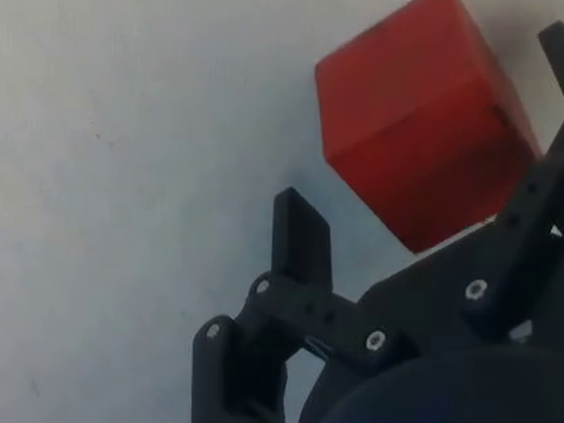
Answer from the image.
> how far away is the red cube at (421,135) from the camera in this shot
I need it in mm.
221 millimeters or so.
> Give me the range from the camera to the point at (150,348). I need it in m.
Approximately 0.357 meters.
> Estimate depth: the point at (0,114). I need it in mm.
272 millimeters or so.
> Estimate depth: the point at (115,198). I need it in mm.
298 millimeters or so.
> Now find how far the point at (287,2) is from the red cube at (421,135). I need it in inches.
Roughly 2.4 inches.
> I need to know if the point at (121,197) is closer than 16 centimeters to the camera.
no
